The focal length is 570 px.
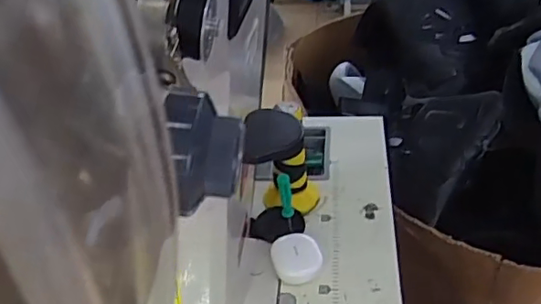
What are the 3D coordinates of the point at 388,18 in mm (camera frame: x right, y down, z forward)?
(206, -231, 991)

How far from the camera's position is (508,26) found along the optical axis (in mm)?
888

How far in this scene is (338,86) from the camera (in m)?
1.061

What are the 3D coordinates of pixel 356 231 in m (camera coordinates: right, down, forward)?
(0.091, 0.083, 0.600)

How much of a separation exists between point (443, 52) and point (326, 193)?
0.392 metres

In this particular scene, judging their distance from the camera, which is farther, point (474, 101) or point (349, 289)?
point (474, 101)

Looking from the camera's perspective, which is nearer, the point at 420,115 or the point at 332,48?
the point at 420,115

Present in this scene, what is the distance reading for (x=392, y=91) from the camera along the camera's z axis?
96.1cm

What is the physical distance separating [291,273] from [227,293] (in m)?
0.063

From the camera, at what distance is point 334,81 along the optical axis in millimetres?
1071

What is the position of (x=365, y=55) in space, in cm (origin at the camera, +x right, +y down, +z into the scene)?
(17.8, -18.0, 106.3)

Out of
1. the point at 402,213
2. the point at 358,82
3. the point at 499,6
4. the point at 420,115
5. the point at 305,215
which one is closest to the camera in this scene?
the point at 305,215

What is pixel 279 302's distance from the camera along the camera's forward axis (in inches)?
20.77

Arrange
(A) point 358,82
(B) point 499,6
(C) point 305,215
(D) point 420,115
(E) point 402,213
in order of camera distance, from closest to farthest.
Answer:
(C) point 305,215
(E) point 402,213
(D) point 420,115
(B) point 499,6
(A) point 358,82

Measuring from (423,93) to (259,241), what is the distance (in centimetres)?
46.7

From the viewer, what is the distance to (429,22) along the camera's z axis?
0.917m

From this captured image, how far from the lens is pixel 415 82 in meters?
0.924

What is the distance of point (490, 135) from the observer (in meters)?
0.729

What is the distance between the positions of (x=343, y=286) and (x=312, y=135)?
25.7 centimetres

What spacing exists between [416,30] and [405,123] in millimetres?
229

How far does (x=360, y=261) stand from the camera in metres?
0.562

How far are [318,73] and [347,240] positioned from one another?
57.1 centimetres

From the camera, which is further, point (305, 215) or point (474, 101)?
point (474, 101)
